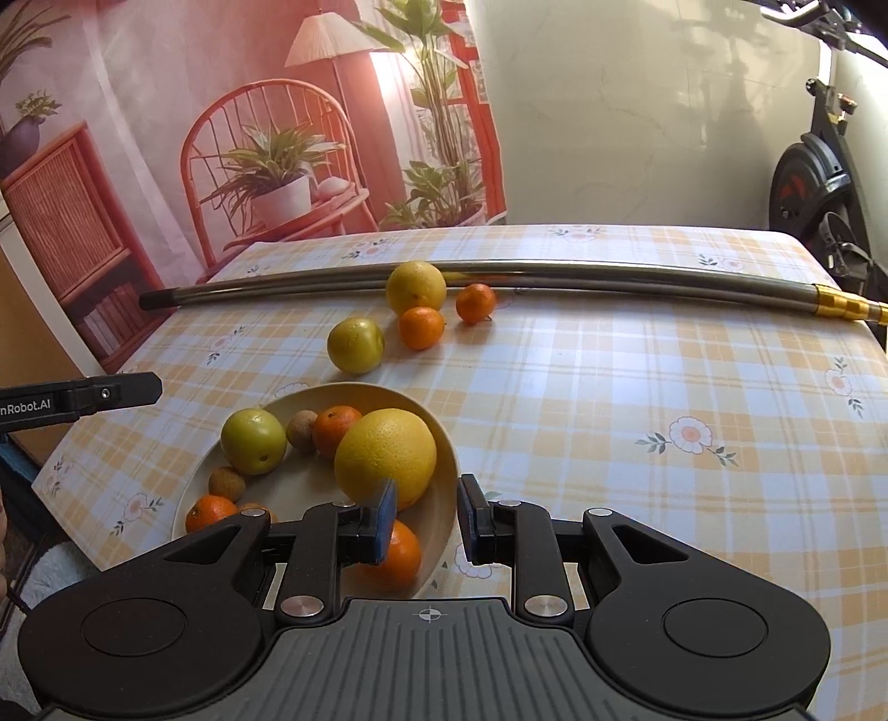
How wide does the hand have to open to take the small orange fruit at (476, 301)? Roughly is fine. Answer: The true width of the small orange fruit at (476, 301) is 4 centimeters.
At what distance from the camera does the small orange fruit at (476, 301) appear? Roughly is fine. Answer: Looking through the camera, the small orange fruit at (476, 301) is about 35 centimeters away.
